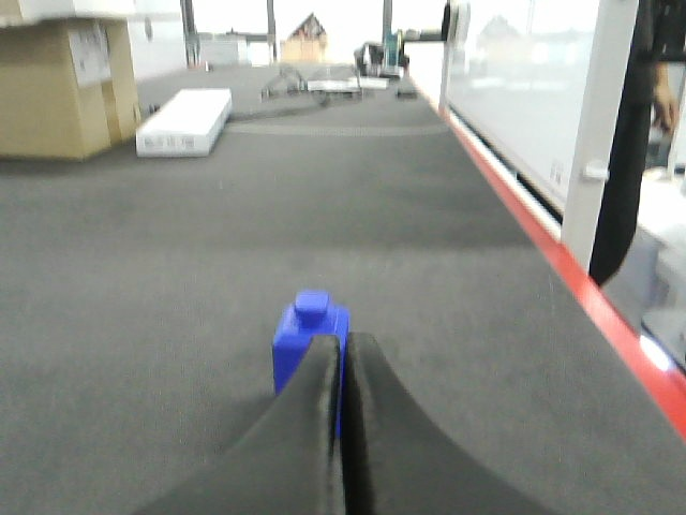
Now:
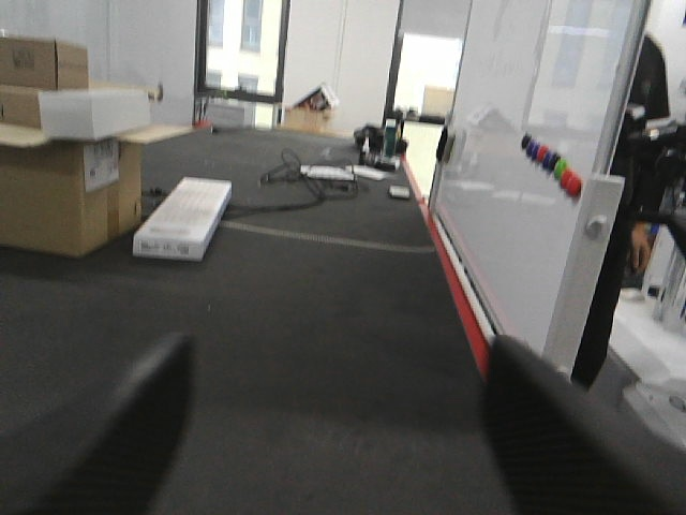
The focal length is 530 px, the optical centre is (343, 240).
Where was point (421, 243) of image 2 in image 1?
[434, 126]
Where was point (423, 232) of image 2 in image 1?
[435, 119]
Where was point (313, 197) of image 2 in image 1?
[317, 103]
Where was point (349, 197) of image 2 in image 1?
[355, 103]
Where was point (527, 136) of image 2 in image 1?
out of view
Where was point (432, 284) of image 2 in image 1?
[449, 153]
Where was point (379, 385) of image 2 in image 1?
[404, 224]
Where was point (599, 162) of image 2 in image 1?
out of view
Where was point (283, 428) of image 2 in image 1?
[308, 259]
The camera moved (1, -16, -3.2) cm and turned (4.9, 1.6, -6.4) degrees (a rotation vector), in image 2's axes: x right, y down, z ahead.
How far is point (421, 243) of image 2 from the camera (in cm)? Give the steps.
Match in image 1: (434, 126)
Lens distortion: small
Corrected for the turn = (434, 126) rotated by (-4.9, -1.6, 6.4) degrees = (427, 183)
Parallax in y = 183 - 243 = -60 px
Pixels from centre = 183 - 240 = -57 px
Depth = (focal length * move down - pixels from centre * move ahead) / parallax = (530 * (-16) - (-57) * (-3.2)) / (-60) = (-8480 - 182.4) / (-60) = -8662.4 / (-60) = 144.4 cm
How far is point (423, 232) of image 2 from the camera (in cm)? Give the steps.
Match in image 1: (435, 119)
Lens distortion: small
Corrected for the turn = (435, 119) rotated by (-4.9, -1.6, 6.4) degrees = (429, 176)
Parallax in y = 176 - 232 = -56 px
Pixels from centre = 176 - 240 = -64 px
Depth = (focal length * move down - pixels from centre * move ahead) / parallax = (530 * (-16) - (-64) * (-3.2)) / (-56) = (-8480 - 204.8) / (-56) = -8684.8 / (-56) = 155.1 cm
